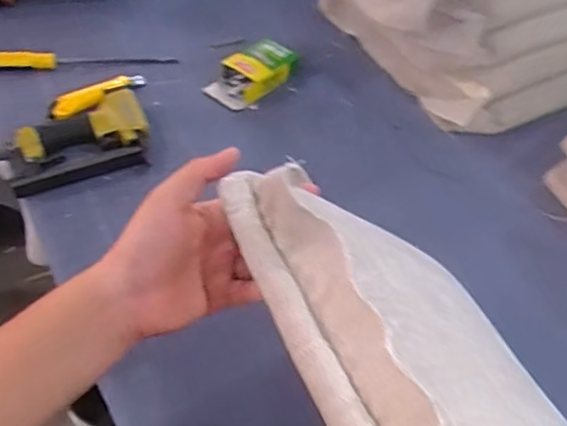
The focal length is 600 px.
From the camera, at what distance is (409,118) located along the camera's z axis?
96.1 centimetres

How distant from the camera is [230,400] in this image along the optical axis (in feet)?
2.064

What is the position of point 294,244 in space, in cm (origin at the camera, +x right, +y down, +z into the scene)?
(0.7, 2.0, 37.3)

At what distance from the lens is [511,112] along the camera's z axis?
954 mm

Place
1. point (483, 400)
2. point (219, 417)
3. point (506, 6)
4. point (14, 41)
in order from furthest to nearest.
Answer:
point (14, 41) > point (506, 6) > point (219, 417) > point (483, 400)

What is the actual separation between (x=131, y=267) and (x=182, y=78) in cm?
60.1

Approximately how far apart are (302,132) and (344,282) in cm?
53.1

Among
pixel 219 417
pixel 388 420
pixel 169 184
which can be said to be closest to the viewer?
pixel 388 420

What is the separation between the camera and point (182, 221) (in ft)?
1.447

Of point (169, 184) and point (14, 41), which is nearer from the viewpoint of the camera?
point (169, 184)

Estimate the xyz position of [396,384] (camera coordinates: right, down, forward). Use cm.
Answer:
(5.8, 8.7, 30.7)

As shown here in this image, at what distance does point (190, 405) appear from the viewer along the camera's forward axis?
62.3 cm

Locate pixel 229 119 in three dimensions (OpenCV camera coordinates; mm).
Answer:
(-83, -144, 914)

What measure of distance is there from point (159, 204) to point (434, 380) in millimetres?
219

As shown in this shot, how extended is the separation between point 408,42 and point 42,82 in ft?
1.886

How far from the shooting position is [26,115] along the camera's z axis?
988mm

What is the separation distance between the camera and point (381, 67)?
1065mm

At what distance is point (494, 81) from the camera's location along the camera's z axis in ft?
3.015

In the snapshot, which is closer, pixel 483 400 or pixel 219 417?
pixel 483 400

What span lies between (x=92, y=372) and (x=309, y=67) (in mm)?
725

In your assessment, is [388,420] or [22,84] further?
[22,84]

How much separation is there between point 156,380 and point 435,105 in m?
0.624

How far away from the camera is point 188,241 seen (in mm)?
443
